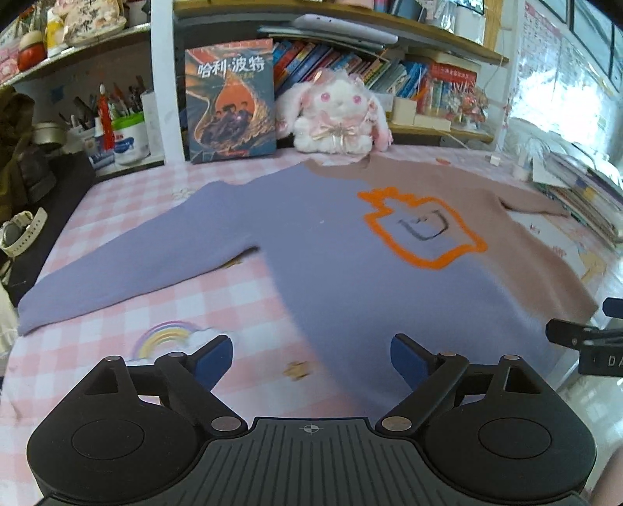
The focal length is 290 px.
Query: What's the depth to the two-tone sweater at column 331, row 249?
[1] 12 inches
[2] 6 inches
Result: [1]
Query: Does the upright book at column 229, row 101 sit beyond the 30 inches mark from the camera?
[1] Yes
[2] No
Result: [2]
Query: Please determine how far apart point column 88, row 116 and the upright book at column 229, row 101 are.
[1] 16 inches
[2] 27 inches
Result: [1]
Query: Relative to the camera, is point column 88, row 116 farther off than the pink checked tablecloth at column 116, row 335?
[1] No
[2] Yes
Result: [2]
